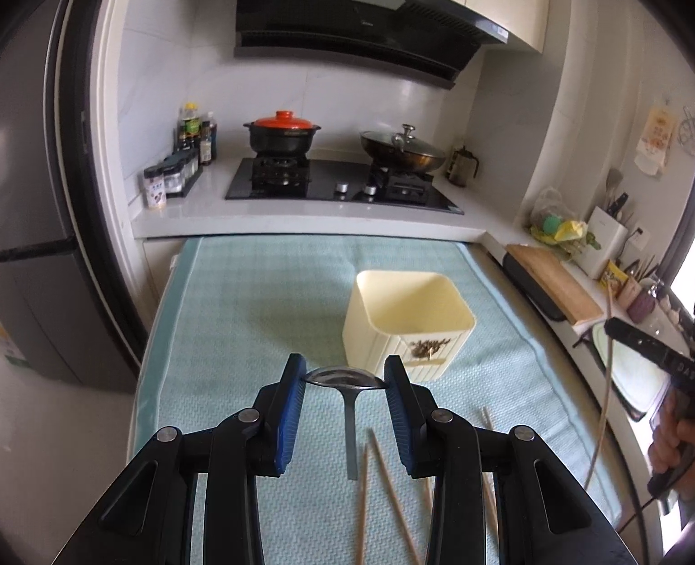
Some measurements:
Can you tell me which is farther away, the wok at pixel (402, 150) or the point at (278, 279)? -> wok at pixel (402, 150)
How far is the chopsticks at pixel (387, 481) from where the picture was taken, in inches? Digits only. -> 11.5
From where this photo was taken, how far away is the red-lidded pot at pixel (282, 135), in inches? Digits only. -> 29.0
